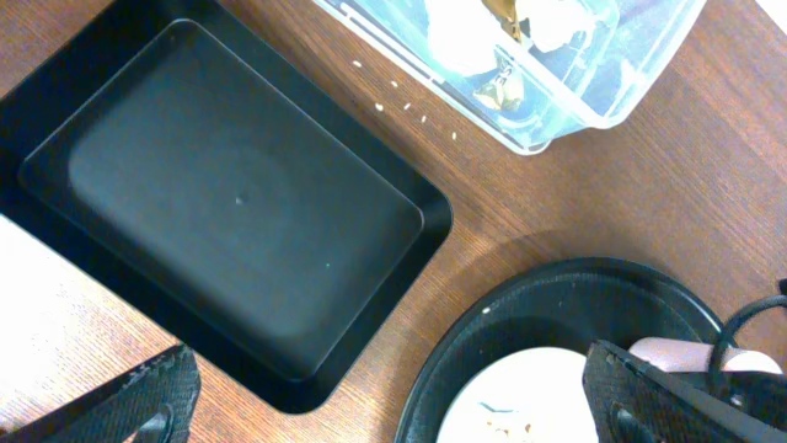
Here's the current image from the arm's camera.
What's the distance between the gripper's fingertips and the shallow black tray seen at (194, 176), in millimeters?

~259 mm.

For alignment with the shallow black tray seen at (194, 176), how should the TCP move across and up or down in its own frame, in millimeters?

149 mm left / 28 mm down.

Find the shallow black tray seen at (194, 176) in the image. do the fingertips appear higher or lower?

Lower.

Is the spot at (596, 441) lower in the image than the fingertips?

Yes.

